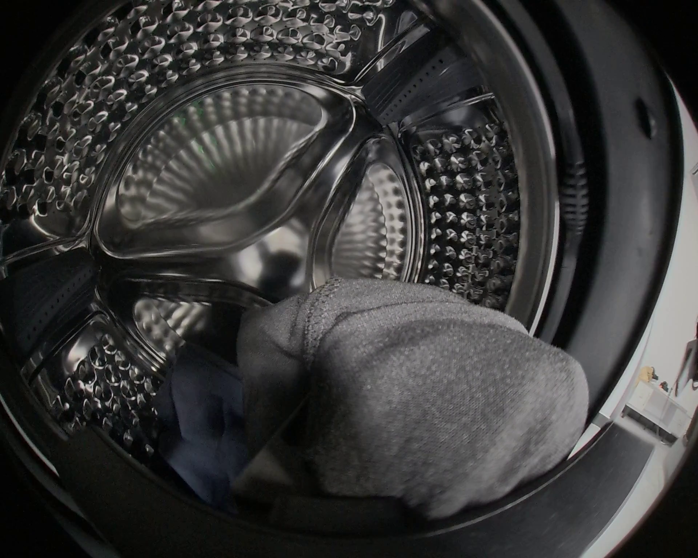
In terms of distance to the camera, which is greater: the drum located at [219, 161] or the surface at [442, 153]?
the surface at [442, 153]
The surface at [326, 272] — depth?
around 24.8 cm
how far is it the drum located at [219, 161] to the surface at [326, 272]
around 19.2 cm
What's the depth of the surface at [196, 173] in this frame?
around 16.2 cm
What is the true 3D distance from the surface at [442, 153] to the surface at [196, 173]?
around 31.8 cm
How far apart are the surface at [248, 210] and the surface at [191, 282] in real space, point to point?
around 11.4 cm
Less than 11 cm between the lens and the surface at [191, 282]?
no
